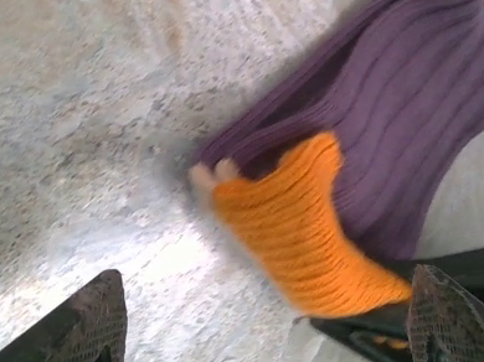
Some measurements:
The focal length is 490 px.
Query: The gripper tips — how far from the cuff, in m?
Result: 0.030 m
